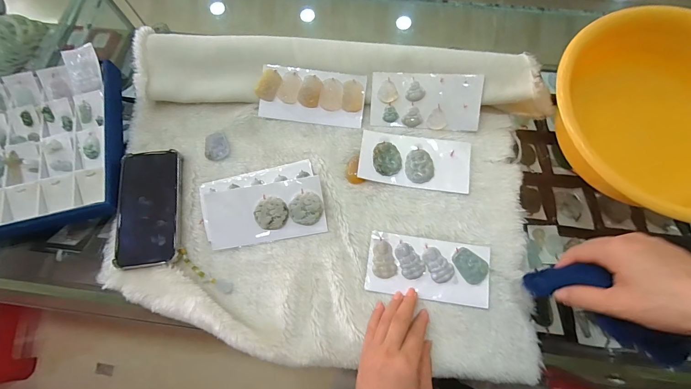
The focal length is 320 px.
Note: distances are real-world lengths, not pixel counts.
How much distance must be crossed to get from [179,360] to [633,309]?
1788 mm

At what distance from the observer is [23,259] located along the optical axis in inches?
18.96

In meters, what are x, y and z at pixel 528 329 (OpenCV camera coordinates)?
(0.226, 0.166, 0.397)

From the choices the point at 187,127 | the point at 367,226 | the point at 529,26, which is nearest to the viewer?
the point at 367,226

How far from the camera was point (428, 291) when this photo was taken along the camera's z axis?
413 millimetres

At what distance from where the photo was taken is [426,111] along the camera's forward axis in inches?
18.55

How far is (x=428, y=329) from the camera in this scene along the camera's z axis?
403 millimetres

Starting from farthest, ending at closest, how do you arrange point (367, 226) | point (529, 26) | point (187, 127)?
point (529, 26)
point (187, 127)
point (367, 226)

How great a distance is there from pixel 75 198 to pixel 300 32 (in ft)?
1.67

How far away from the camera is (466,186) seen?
1.463 ft

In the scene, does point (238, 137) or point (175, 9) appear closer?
point (238, 137)

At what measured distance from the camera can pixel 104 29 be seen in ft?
2.24

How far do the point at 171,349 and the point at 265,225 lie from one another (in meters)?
1.50

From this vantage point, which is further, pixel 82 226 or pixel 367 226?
pixel 82 226

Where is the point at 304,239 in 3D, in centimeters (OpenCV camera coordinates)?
(-5.6, 6.0, 43.5)

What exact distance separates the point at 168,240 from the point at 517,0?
0.69 metres

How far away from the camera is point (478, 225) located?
432mm

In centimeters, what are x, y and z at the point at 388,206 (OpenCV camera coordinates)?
(5.9, 1.6, 44.5)

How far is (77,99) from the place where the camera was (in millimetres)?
480

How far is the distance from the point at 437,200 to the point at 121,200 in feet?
1.42

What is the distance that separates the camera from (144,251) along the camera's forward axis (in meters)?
0.42

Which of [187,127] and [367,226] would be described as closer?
[367,226]

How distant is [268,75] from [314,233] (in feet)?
0.81
